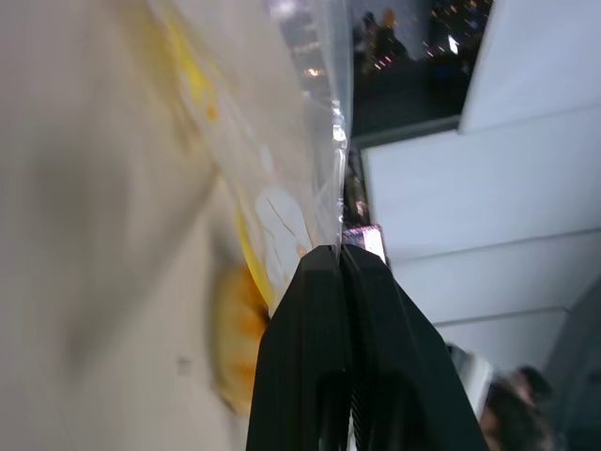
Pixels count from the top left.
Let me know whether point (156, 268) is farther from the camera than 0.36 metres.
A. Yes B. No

B

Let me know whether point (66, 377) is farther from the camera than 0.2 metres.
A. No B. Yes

A

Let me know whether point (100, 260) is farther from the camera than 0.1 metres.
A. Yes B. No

A

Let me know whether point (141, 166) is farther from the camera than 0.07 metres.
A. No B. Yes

B

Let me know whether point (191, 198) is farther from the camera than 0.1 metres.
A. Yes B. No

A

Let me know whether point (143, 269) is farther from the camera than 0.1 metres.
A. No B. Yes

B

